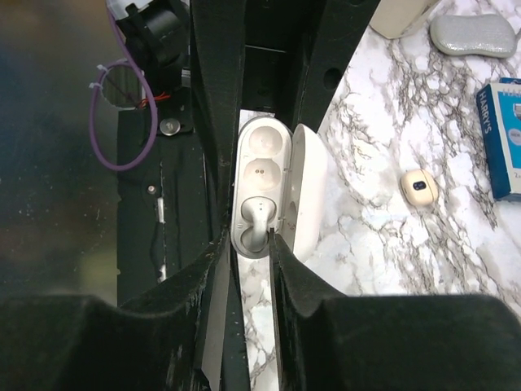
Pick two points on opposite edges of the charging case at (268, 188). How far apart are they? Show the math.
Real span ≈ 3.9 cm
Edge pixels: (234, 185), (323, 193)
Apparent span = sqrt((323 - 234)^2 + (193 - 185)^2) = 89 px
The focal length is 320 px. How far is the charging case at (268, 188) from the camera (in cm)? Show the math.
Distance = focal length * real span / apparent span = 320 * 3.9 / 89 = 14.0 cm
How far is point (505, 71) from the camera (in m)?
0.557
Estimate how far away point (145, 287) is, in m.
0.412
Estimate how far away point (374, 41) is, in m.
0.561
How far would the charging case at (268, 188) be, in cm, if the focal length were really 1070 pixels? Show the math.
Distance = focal length * real span / apparent span = 1070 * 3.9 / 89 = 46.9 cm
